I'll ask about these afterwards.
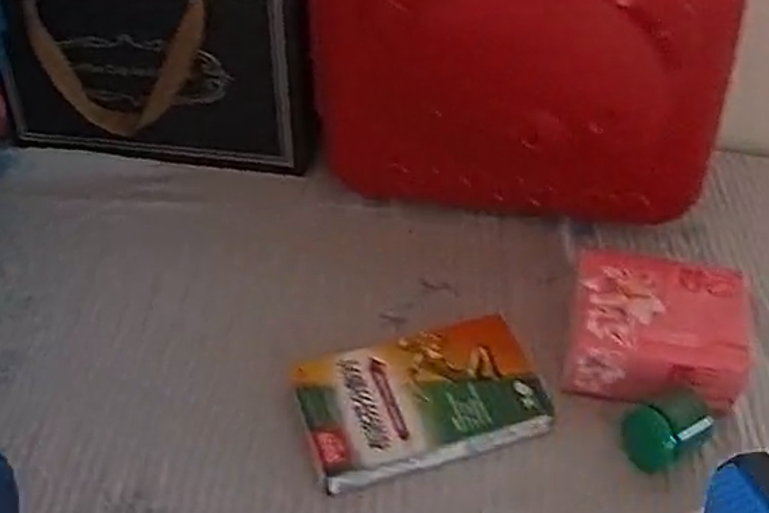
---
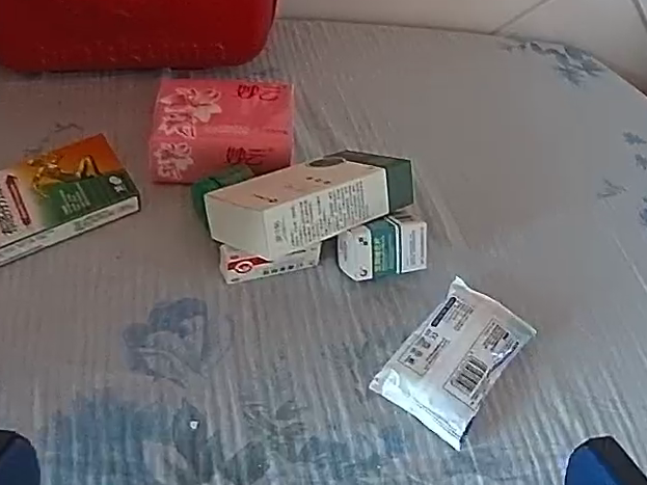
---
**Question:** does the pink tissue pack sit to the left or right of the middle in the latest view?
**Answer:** left

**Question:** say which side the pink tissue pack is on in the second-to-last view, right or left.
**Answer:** right

